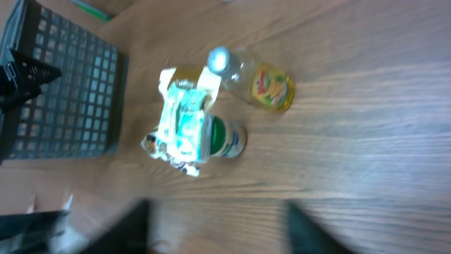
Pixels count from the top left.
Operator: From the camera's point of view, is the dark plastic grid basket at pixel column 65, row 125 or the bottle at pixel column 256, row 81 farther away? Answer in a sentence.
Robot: Between the bottle at pixel column 256, row 81 and the dark plastic grid basket at pixel column 65, row 125, the more distant from the lens is the dark plastic grid basket.
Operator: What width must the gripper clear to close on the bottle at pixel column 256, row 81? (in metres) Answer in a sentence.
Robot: The bottle at pixel column 256, row 81 has a width of 0.054 metres.
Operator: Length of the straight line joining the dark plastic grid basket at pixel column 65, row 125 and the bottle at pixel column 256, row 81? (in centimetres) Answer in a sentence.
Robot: The distance from the dark plastic grid basket at pixel column 65, row 125 to the bottle at pixel column 256, row 81 is 53.1 centimetres.
